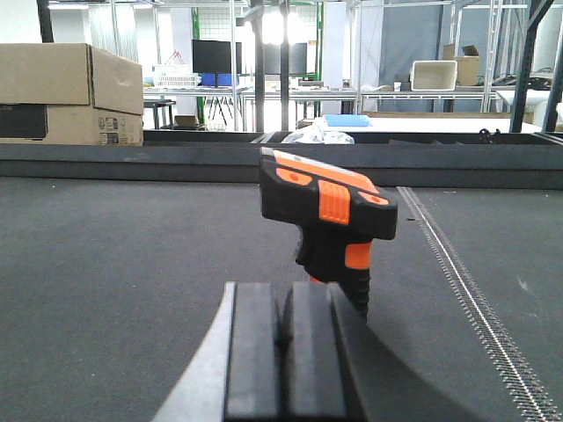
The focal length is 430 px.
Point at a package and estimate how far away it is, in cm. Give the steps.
Pixel: (75, 94)
Edges: (71, 43), (71, 143)
Size in pixels = 143 - 43 = 100 px
Real size: about 21.7 cm
Distance from the camera = focal length * real size / size in pixels = 430 * 21.7 / 100 = 93.3 cm
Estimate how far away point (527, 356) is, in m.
0.378
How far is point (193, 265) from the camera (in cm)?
55.9
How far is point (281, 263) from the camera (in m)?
0.558
